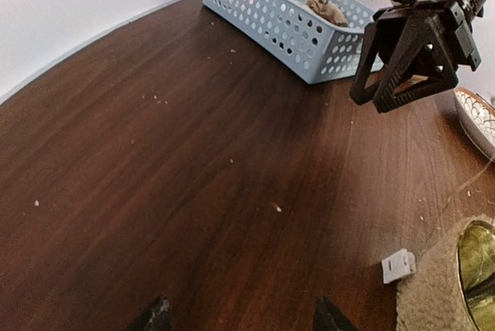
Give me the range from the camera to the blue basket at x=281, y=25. Roughly 30 centimeters
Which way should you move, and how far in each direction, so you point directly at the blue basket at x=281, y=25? Right 5 centimeters and up 12 centimeters
